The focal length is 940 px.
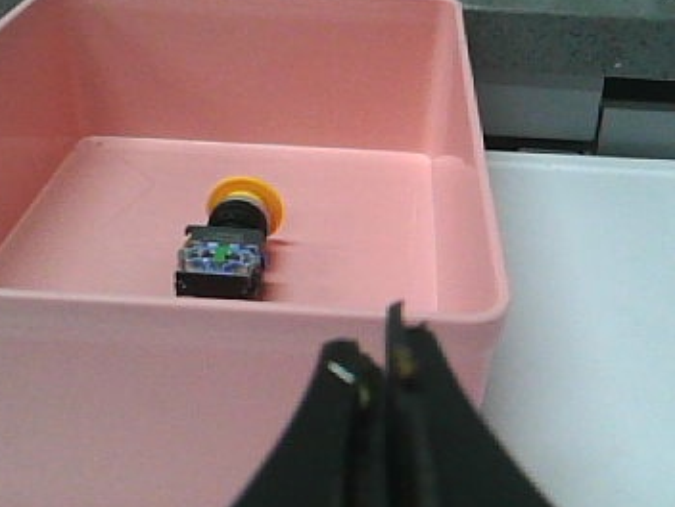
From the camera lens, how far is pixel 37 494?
332mm

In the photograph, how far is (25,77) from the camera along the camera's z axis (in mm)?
504

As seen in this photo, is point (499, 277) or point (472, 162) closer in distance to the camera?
point (499, 277)

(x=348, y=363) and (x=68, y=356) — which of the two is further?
(x=68, y=356)

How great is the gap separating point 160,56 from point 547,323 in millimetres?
276

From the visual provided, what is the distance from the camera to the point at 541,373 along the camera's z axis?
0.423 metres

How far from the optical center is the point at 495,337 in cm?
28.2

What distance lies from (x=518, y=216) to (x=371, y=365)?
1.433 ft

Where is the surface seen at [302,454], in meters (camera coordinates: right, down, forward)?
(-0.003, 0.018, 0.087)

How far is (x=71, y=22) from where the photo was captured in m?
0.548

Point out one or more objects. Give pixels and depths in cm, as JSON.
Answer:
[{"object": "button", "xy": [227, 244], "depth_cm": 43.6}]

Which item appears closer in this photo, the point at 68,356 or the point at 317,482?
the point at 317,482

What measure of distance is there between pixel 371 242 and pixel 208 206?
8.9 centimetres

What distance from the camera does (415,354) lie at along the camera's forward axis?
10.8cm

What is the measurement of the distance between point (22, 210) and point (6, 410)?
220mm

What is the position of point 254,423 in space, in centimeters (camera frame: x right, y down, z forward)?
(-2.6, 5.3, 30.7)

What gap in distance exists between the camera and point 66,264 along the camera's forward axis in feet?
1.559

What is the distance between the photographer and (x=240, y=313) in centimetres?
28.1
